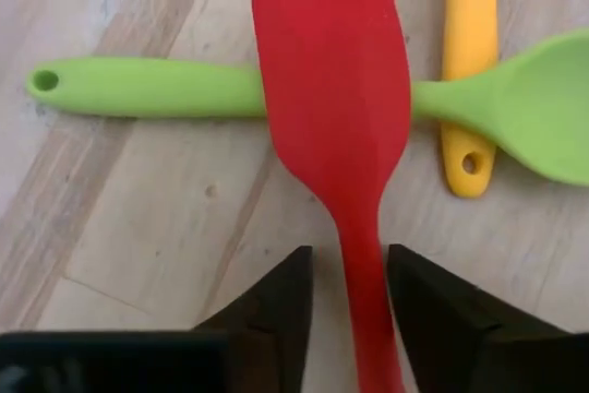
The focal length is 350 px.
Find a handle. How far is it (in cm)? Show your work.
Pixel: (110, 86)
Edge pixels: (145, 115), (146, 59)
Size in pixels = sqrt((146 - 145)**2 + (115 - 59)**2) = 56 px
Actual size ~ 1.5 cm
Distance = focal length * actual size / size in pixels = 350 * 1.5 / 56 = 9.4 cm
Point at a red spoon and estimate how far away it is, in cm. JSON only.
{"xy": [331, 45], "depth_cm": 7.9}
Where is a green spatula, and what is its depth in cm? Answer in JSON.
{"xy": [566, 103], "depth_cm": 9.1}
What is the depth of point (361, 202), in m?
0.08
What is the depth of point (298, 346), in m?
0.08
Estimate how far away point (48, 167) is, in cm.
9.9
